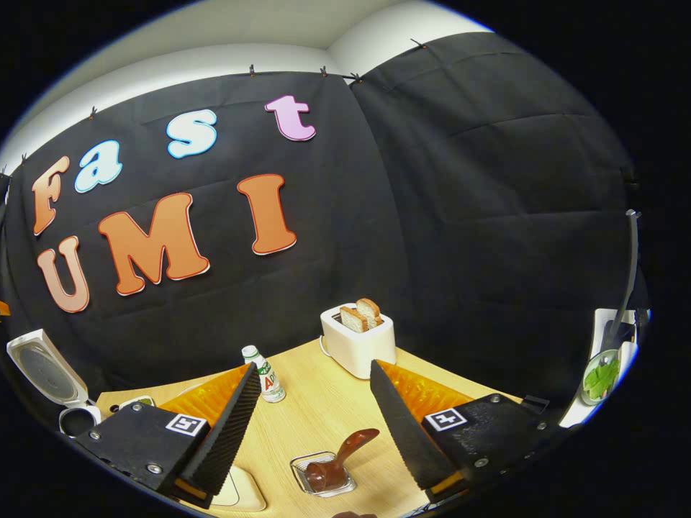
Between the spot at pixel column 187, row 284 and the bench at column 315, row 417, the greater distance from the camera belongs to the spot at pixel column 187, row 284.
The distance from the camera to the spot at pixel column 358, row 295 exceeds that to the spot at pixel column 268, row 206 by 21 centimeters.
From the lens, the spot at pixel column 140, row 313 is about 54 centimeters away.
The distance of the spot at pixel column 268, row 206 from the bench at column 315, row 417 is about 73 centimeters.
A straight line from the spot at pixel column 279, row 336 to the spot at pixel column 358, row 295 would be 37 centimeters long.
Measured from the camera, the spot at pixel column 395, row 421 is 8 centimeters away.
